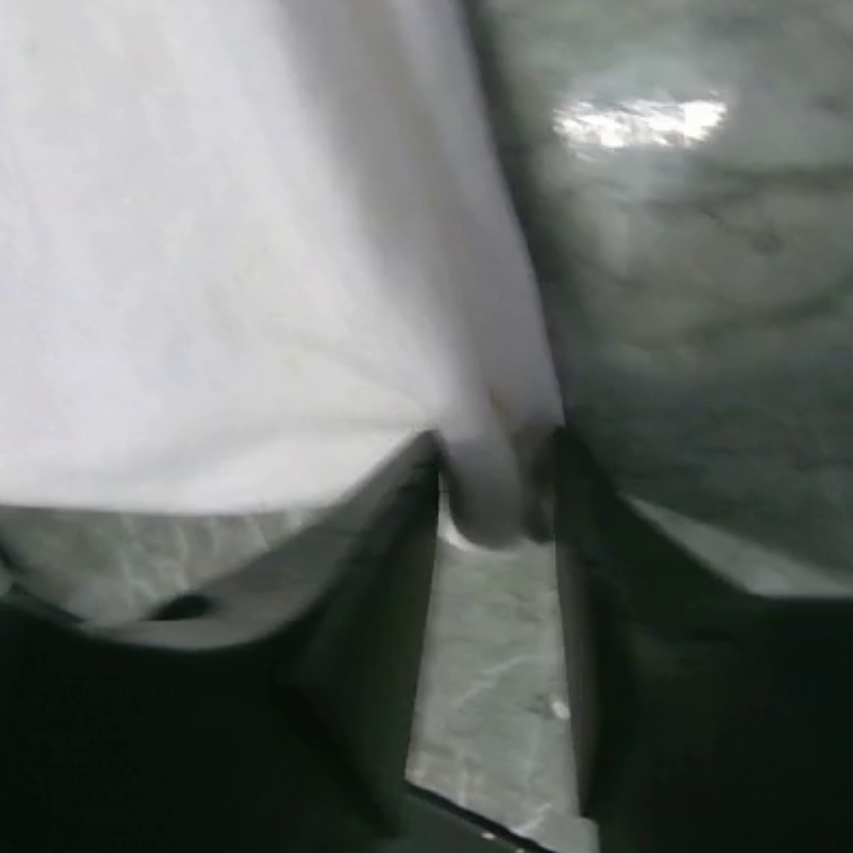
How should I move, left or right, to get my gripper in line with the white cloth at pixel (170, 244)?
left
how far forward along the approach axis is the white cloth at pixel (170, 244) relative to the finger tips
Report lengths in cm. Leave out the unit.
5.4
